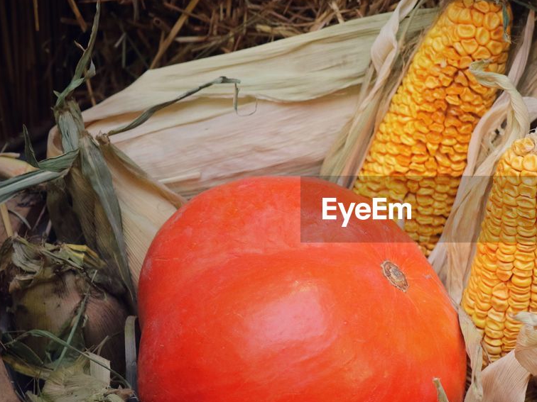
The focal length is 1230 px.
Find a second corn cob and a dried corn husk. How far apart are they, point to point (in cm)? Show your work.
Second corn cob: pixel (436, 115), depth ≈ 75.7 cm
Dried corn husk: pixel (264, 115), depth ≈ 80.1 cm
Offset in the image plane ≈ 11.2 cm
Depth offset = 80.1 - 75.7 = 4.4 cm
Straight-line distance = √(offset in the image plane² + depth offset²) = √(11.2² + 4.4²) = 12.0 cm
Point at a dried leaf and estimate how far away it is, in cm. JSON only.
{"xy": [138, 205], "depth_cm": 75.7}
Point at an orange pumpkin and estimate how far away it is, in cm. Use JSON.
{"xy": [293, 349], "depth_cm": 63.5}
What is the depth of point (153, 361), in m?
0.656
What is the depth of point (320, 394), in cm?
63.5
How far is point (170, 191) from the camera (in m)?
0.767
